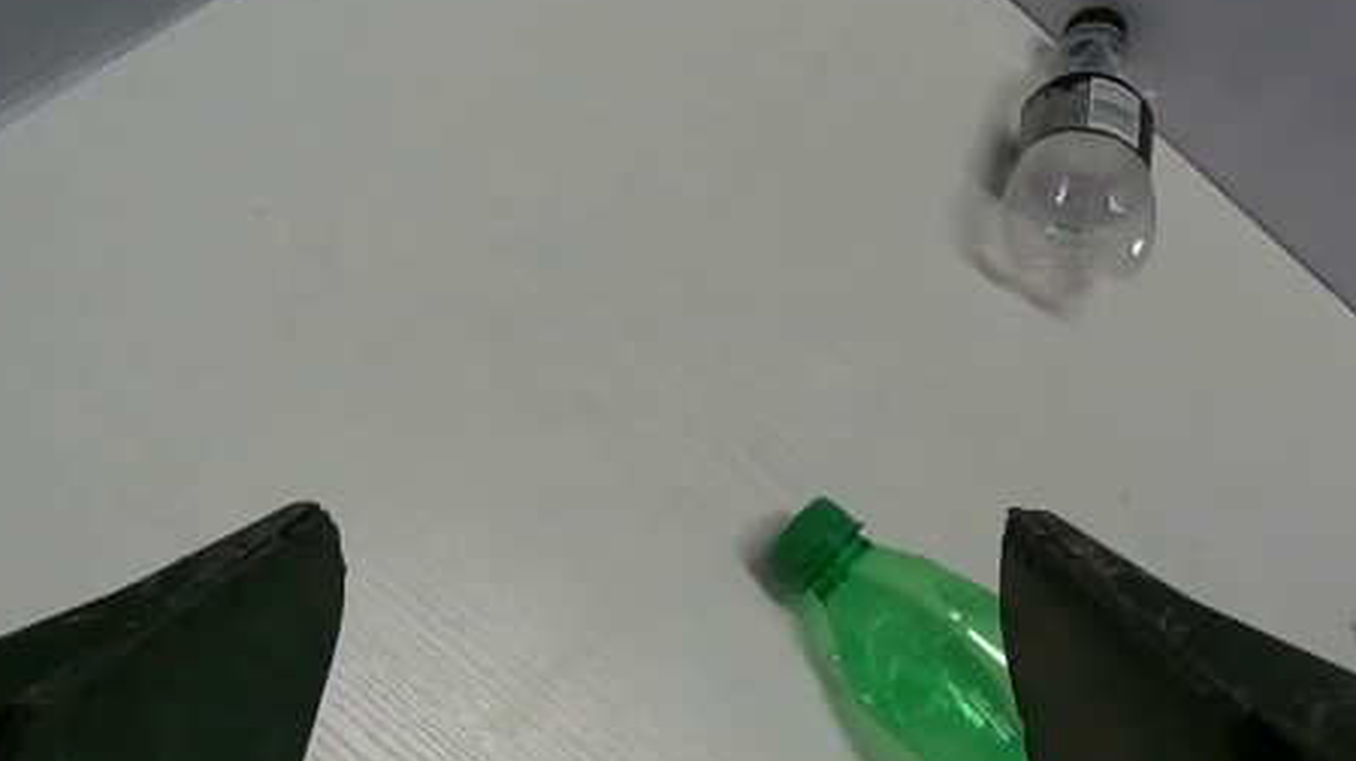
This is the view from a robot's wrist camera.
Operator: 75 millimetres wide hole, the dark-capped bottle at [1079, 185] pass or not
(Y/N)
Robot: Y
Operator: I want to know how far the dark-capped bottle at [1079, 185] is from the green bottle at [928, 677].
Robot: 217 millimetres
